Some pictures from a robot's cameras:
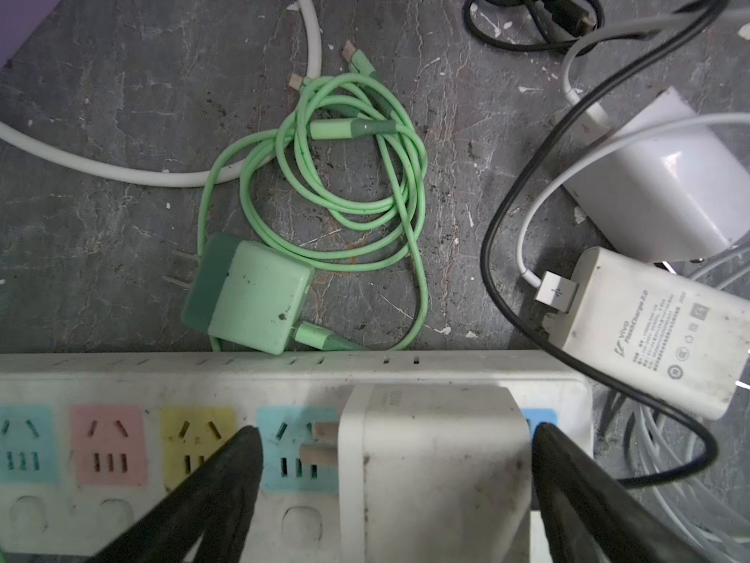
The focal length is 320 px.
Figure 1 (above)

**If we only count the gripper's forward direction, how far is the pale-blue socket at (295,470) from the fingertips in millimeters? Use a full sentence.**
The approach-axis offset between the TCP and the pale-blue socket at (295,470) is 19 mm.

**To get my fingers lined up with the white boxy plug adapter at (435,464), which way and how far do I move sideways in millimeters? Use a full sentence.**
Seen from the wrist camera, the white boxy plug adapter at (435,464) is offset from the fingertips by 11 mm right.

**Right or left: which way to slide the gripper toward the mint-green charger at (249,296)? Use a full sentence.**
To bring the tool in line with the mint-green charger at (249,296), nudge it left.

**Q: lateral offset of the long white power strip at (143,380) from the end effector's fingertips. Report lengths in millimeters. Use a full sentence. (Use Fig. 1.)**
To be in line with the long white power strip at (143,380), the fingertips should slide 105 mm left.

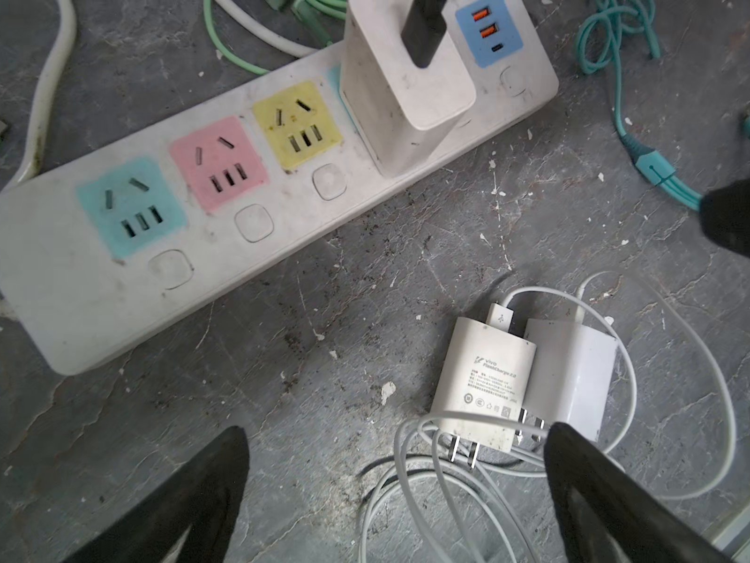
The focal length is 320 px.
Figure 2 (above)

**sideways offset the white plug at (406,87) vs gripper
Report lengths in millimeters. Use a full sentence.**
Measured left/right from the fingertips, the white plug at (406,87) sits 5 mm right.

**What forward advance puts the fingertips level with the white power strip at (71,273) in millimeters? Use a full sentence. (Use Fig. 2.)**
Projected onto the approach axis, the distance from the fingertips to the white power strip at (71,273) comes to 63 mm.

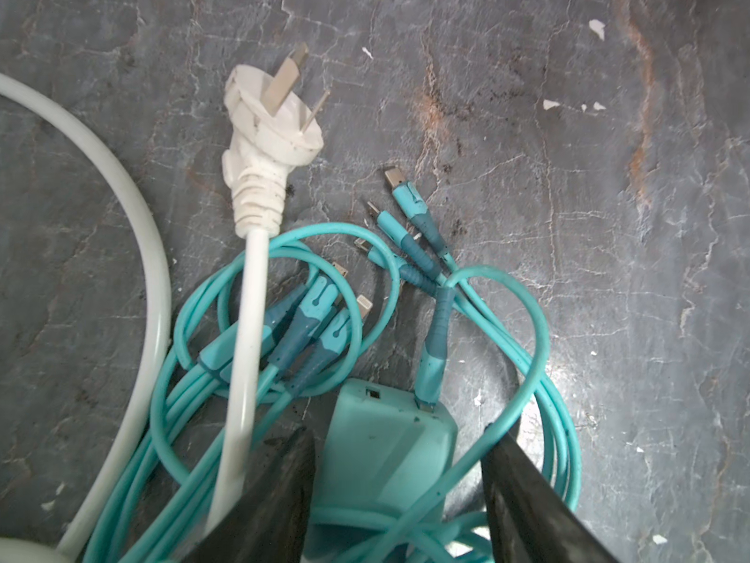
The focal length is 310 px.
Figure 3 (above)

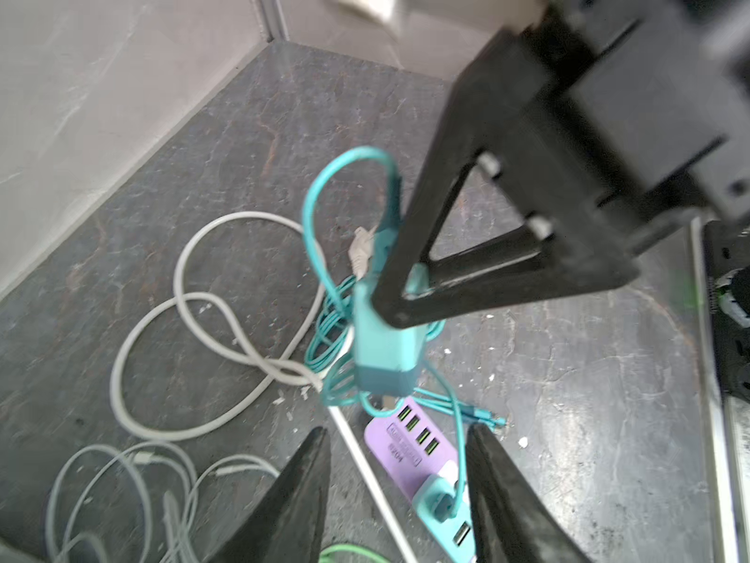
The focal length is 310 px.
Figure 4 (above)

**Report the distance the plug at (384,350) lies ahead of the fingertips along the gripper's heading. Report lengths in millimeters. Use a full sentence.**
Moving straight along its axis, the tool tip reaches the level of the plug at (384,350) after 36 mm.

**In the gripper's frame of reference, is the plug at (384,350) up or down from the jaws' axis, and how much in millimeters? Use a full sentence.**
The vertical component of the plug at (384,350)'s offset from the gripper axis, in the wrist image, is 4 mm up.

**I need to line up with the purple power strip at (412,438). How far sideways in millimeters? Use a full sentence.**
The left/right displacement of the purple power strip at (412,438) relative to the tool tip is 13 mm right.

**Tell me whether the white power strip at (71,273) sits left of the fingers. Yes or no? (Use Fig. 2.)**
yes

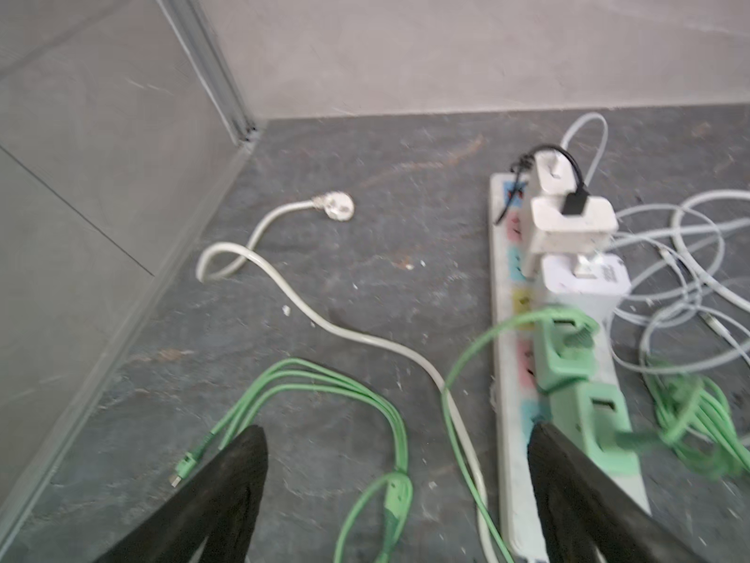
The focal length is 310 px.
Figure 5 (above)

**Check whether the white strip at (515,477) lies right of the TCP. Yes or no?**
yes

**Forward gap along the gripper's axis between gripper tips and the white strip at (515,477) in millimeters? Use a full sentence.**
The along-axis distance from the fingertips to the white strip at (515,477) works out to 53 mm.

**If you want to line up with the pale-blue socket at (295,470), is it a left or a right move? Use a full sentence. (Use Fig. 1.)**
The pale-blue socket at (295,470) is positioned to the gripper's left.

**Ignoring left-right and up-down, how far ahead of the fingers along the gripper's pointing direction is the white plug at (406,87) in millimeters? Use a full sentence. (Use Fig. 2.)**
Counting only the direction the gripper points, the white plug at (406,87) is ahead of the jaw tips by 69 mm.

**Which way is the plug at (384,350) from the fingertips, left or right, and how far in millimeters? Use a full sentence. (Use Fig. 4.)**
The lateral shift required before the jaws line up with the plug at (384,350) is 4 mm left.

